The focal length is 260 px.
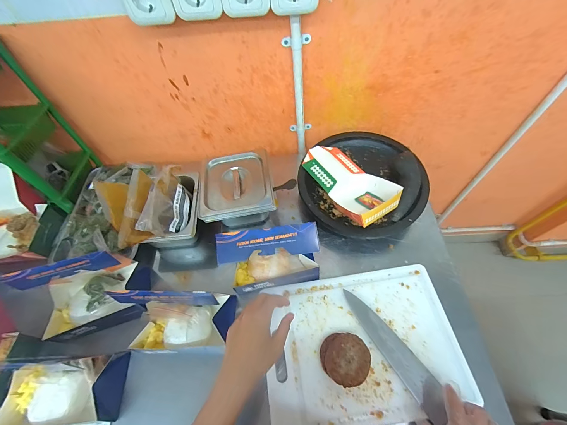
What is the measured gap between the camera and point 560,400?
1.169m

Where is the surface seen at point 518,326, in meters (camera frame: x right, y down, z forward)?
(1.175, 0.572, 1.298)

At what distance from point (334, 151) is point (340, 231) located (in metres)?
0.217

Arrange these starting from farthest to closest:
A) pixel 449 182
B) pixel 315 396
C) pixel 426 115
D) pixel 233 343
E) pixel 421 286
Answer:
1. pixel 449 182
2. pixel 426 115
3. pixel 421 286
4. pixel 315 396
5. pixel 233 343

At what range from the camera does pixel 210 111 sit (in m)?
0.687

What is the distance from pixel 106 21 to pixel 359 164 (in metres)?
0.620

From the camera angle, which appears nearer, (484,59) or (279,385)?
(279,385)

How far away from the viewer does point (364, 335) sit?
48.2 centimetres

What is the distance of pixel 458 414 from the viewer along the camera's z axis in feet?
1.197

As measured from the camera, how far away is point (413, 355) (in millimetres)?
457

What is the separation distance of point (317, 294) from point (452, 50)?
0.606m

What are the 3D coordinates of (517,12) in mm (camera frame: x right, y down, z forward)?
(466, -397, 516)

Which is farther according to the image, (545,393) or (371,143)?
(545,393)

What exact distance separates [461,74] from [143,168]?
82.2 cm

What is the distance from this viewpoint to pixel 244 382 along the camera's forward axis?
32.3 centimetres

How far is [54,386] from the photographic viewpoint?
0.443 metres

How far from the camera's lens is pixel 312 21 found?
0.511m

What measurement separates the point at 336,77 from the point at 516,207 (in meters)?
1.133

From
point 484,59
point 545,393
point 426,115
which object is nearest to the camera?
point 484,59

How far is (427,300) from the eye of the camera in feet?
1.663

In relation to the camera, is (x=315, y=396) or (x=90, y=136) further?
(x=90, y=136)

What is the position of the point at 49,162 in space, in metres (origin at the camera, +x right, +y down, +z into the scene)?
(-0.656, -0.139, 0.727)

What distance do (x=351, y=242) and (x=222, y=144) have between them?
0.474 metres
